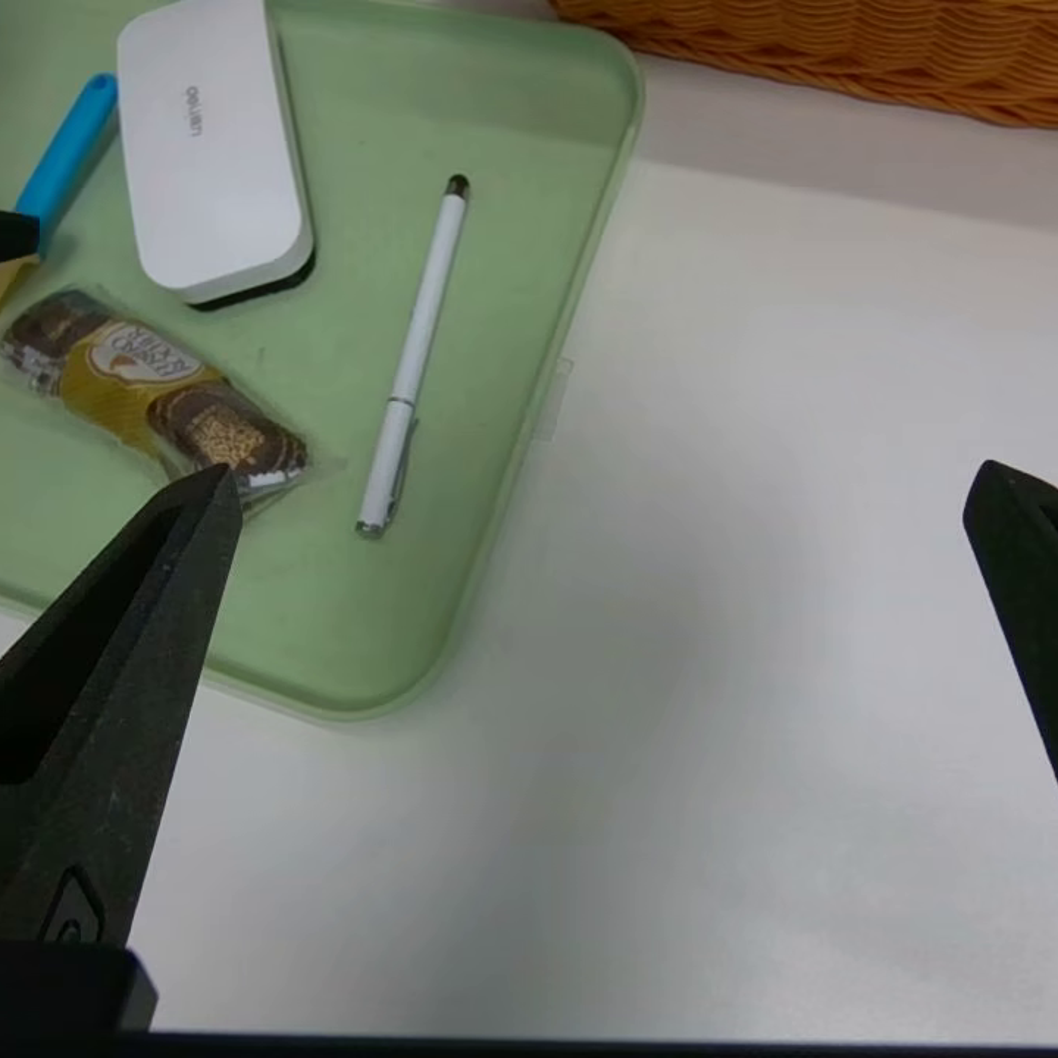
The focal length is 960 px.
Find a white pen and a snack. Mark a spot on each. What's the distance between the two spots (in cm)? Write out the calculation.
White pen: pixel (401, 406), depth ≈ 32.2 cm
Snack: pixel (128, 379), depth ≈ 30.6 cm
Difference across the image ≈ 8.6 cm
Depth difference = 32.2 - 30.6 = 1.6 cm
Total distance = √(difference across the image² + depth difference²) = √(8.6² + 1.6²) = 8.7 cm
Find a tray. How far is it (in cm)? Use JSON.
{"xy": [434, 93], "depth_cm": 36.8}
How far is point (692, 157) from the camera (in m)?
0.344
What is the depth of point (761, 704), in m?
0.283
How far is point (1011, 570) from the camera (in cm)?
10.8
